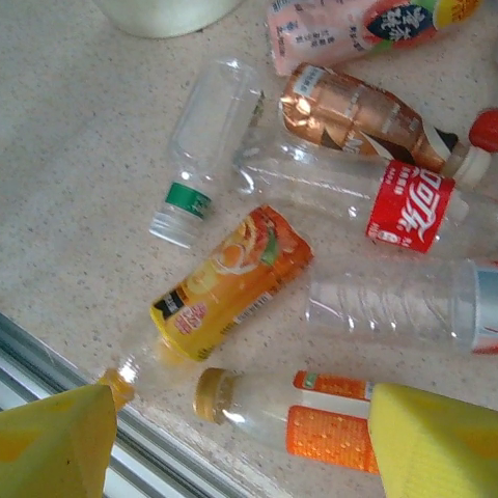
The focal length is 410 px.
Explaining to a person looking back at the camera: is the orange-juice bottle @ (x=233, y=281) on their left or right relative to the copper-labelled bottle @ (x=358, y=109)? right
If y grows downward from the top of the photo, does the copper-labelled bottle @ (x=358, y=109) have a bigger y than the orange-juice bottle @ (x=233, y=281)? no
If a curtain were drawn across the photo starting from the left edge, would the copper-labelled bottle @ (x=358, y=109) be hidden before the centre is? no
